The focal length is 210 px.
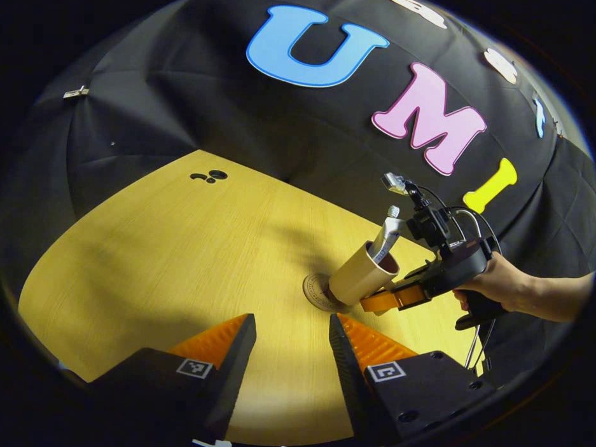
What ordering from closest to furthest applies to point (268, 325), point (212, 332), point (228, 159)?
point (212, 332)
point (268, 325)
point (228, 159)

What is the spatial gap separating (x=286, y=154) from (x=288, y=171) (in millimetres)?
70

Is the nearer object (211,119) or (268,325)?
(268,325)

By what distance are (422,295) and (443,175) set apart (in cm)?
56.7

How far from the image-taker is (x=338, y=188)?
0.665 meters

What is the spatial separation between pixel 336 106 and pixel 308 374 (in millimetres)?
633

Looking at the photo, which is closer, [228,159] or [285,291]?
[285,291]

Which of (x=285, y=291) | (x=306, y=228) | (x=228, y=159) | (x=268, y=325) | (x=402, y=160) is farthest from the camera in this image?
(x=228, y=159)

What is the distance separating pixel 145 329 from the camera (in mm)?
153

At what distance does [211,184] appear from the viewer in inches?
18.27

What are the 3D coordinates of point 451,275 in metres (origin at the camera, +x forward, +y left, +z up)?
(0.175, -0.174, -0.065)

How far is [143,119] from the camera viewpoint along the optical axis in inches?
15.24

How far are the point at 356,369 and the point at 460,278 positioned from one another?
0.182 metres

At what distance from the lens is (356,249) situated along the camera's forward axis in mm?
525

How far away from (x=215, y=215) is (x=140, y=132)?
42.6cm

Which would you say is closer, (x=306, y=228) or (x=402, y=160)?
(x=306, y=228)

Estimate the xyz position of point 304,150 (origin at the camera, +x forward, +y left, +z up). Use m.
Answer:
(0.570, -0.021, 0.247)

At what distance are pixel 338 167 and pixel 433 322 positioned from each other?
22.79 inches

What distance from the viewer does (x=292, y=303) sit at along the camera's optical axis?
0.293 m

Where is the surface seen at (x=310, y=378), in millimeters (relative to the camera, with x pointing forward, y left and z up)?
(191, -16, -228)

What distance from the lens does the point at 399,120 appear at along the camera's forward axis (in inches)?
17.79

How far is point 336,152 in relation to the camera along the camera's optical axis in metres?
0.564

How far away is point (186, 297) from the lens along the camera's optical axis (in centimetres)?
22.0
